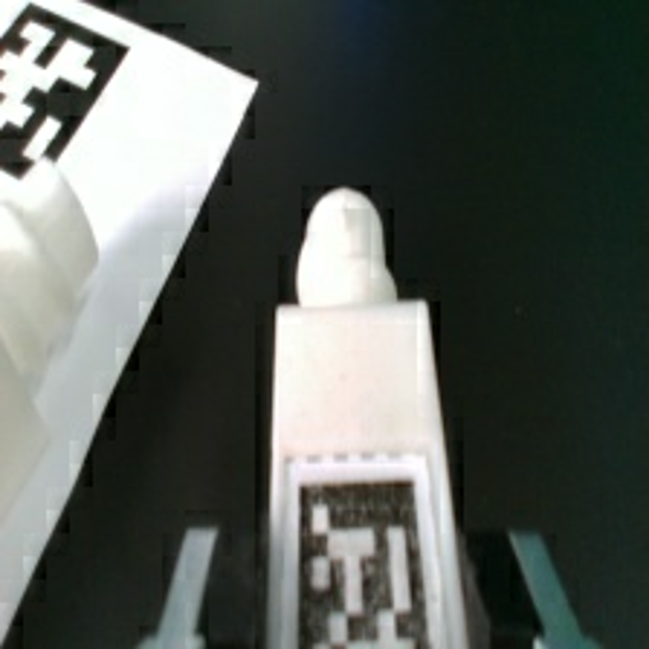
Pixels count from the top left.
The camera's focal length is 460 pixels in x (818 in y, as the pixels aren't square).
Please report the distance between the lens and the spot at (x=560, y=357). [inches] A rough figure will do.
~5in.
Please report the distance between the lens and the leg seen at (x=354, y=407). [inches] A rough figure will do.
~3in.
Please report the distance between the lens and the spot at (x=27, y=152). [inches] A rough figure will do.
~6in.
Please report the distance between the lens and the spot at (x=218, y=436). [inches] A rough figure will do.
~4in.
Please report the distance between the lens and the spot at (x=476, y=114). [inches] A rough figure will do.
~6in.
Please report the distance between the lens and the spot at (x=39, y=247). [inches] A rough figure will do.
~4in.
